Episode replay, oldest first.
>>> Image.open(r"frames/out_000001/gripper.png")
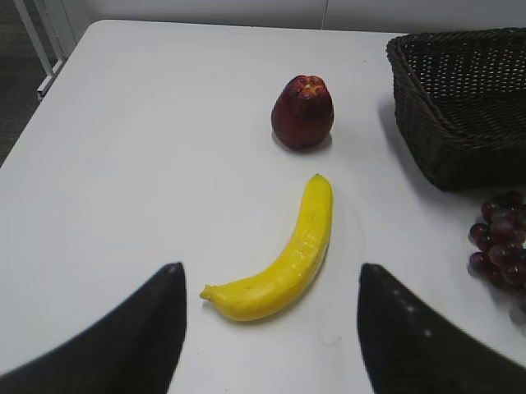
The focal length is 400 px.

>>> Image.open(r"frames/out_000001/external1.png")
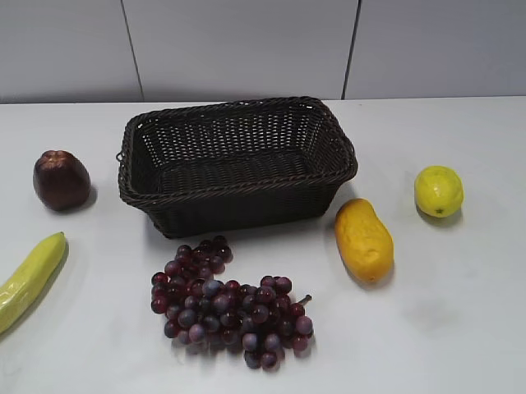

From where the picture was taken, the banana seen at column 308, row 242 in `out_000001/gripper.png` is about 36.9 cm away.
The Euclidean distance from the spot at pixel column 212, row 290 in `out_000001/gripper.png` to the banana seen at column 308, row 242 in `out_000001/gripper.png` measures 9.6 cm.
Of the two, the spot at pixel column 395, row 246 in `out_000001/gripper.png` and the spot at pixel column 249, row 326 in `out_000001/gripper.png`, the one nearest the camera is the spot at pixel column 249, row 326 in `out_000001/gripper.png`.
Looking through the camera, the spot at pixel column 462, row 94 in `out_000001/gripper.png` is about 53.5 cm away.
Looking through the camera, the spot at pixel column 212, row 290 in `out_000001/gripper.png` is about 34.8 cm away.
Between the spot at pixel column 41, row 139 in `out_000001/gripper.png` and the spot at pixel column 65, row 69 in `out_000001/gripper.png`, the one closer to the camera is the spot at pixel column 41, row 139 in `out_000001/gripper.png`.
